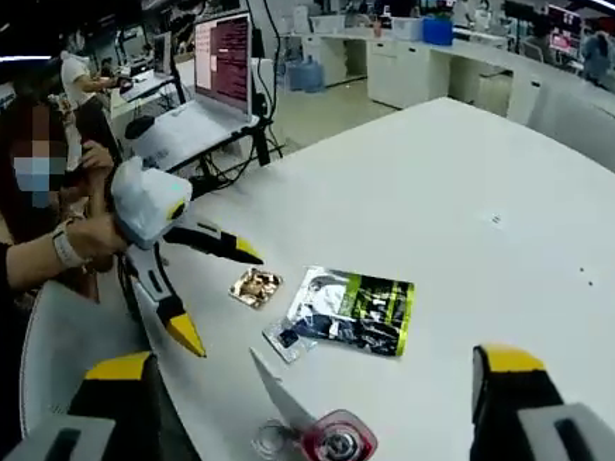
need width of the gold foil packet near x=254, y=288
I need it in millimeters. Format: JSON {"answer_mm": 65}
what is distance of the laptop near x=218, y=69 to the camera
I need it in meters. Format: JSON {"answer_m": 0.603}
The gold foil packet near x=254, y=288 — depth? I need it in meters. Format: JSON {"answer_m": 0.426}
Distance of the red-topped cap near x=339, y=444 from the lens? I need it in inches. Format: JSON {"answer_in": 5.3}
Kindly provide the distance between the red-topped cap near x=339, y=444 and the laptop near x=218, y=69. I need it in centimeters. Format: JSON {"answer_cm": 71.7}
